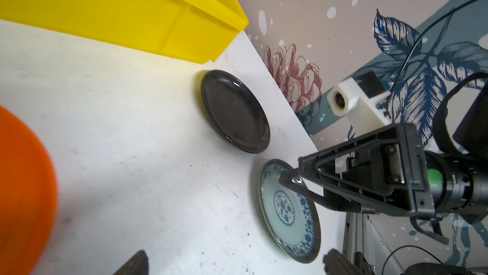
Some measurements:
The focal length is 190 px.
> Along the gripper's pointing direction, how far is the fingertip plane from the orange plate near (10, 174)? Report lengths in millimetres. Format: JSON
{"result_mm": 35}
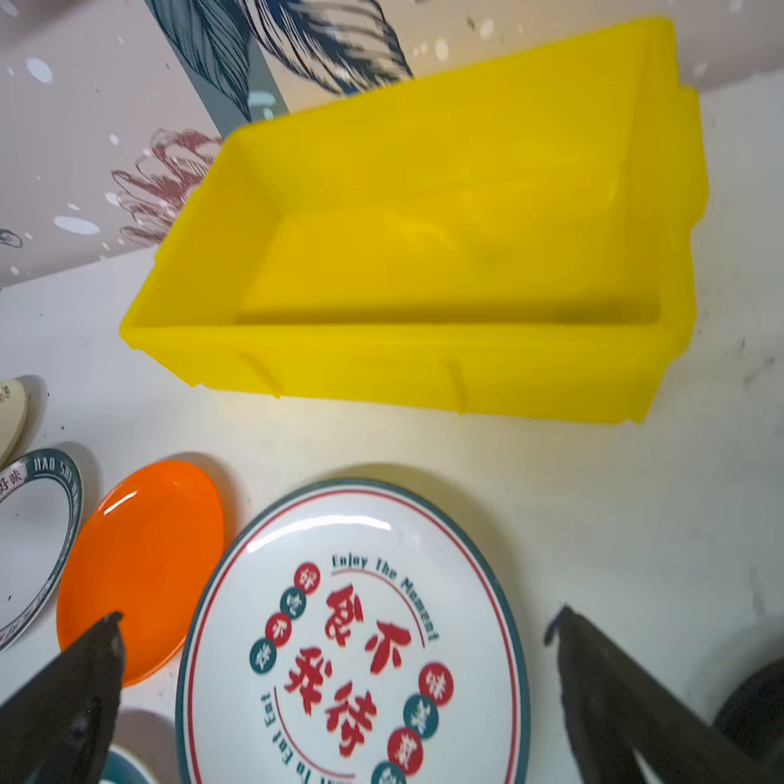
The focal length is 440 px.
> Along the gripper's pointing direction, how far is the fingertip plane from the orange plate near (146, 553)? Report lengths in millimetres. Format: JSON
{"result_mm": 192}
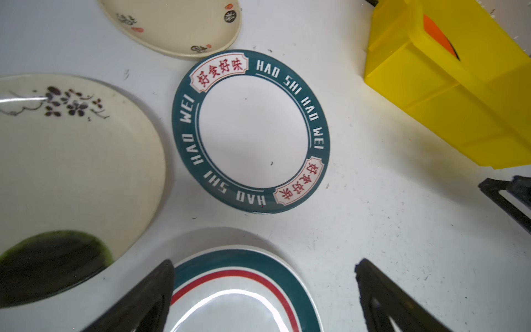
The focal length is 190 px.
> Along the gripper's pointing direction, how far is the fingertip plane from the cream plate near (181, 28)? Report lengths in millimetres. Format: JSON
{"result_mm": 198}
